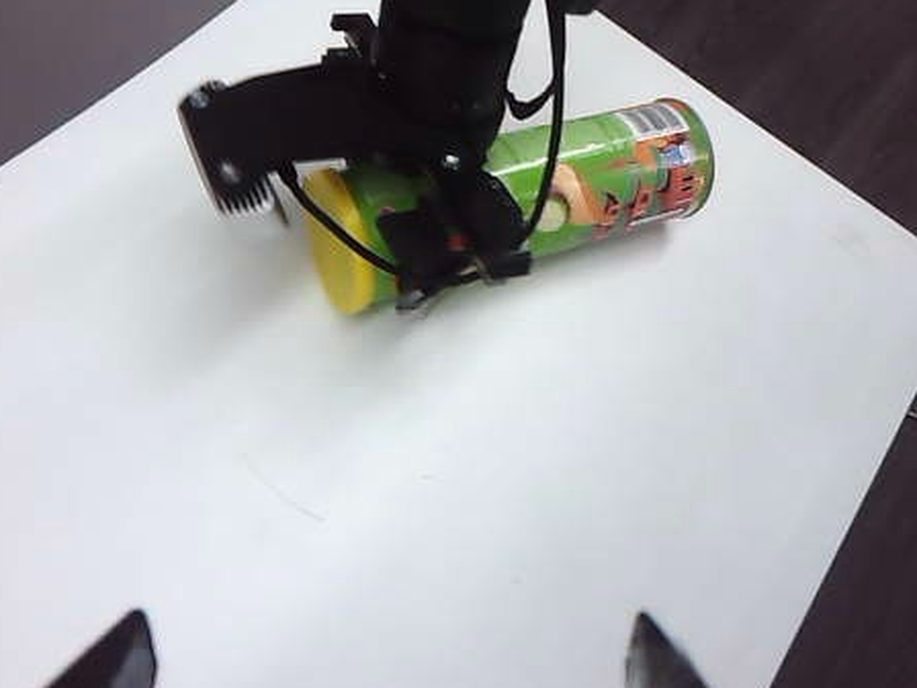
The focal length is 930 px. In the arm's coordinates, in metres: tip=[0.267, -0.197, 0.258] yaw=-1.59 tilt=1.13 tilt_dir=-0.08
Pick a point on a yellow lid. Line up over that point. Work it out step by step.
Yellow lid: at (336, 244)
Where the gripper would land: below the image
Error right in the image ≈ -0.023 m
Error up in the image ≈ 0.231 m
Image right, in the arm's axes = (cos(yaw), sin(yaw)) = (cos(-1.59), sin(-1.59)) = (-0.019, -1.000)
Image up, in the arm's axes = (-sin(yaw), cos(yaw)) = (1.000, -0.019)
Move = error right × image right + error up × image up = -0.023 × (-0.019, -1.000) + 0.231 × (1.000, -0.019) = (0.231, 0.019) m
Target = tip + move = (0.267, -0.197) + (0.231, 0.019) = (0.498, -0.178) m
Length of the move = √(0.231² + 0.019²) = 0.232 m
Lined up to begin with (within 0.02 m)? 0.232 ≥ 0.02, so no
